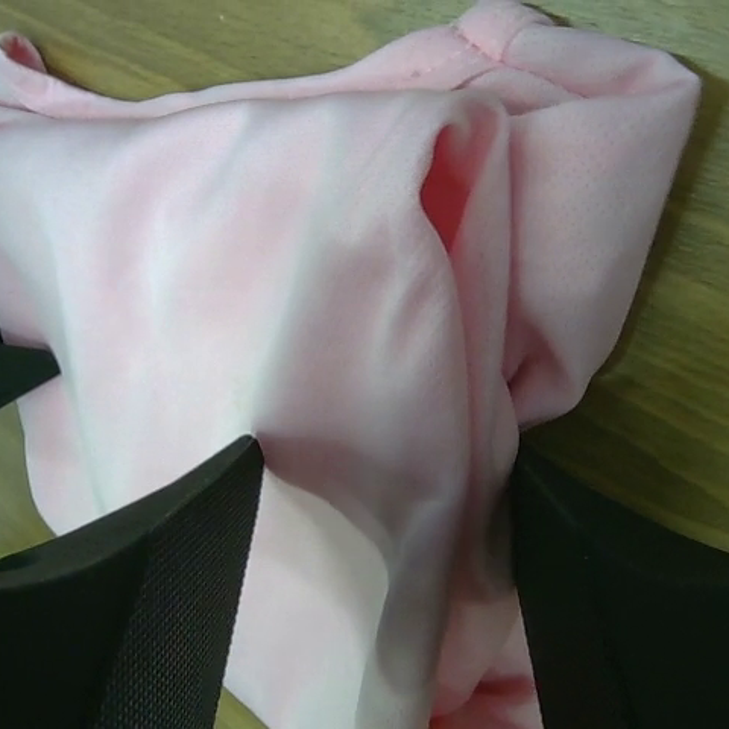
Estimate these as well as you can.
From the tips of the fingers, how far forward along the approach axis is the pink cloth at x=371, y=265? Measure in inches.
The pink cloth: 0.3 in.
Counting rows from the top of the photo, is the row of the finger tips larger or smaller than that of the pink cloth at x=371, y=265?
The row number is larger for the finger tips.
